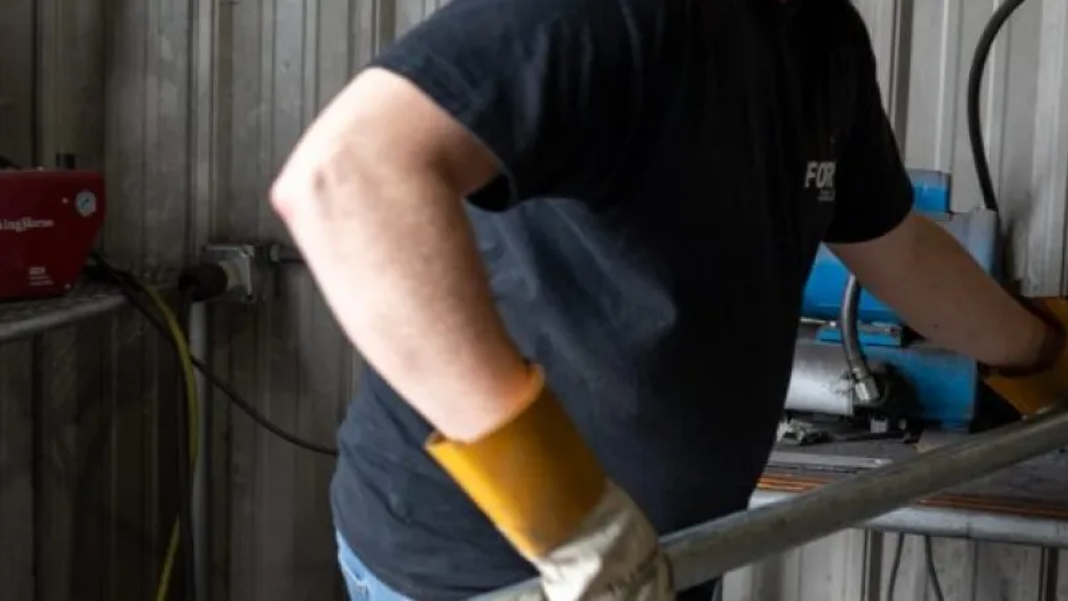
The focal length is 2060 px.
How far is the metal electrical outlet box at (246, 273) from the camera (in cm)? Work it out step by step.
Edge pixels: (207, 258), (301, 258)
Actual size ≈ 13.1 cm
Size in the image = 301 - 207 = 94 px
Distance from the camera = focal length · actual size / size in the image = 2060 · 13.1 / 94 = 287.1 cm
